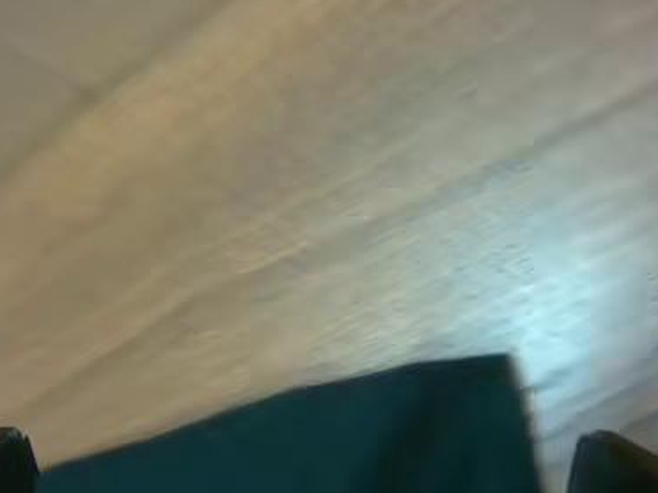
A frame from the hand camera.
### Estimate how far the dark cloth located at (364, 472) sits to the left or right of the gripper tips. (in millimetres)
26 to the right

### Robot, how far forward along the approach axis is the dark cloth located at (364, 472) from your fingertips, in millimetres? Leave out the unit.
111

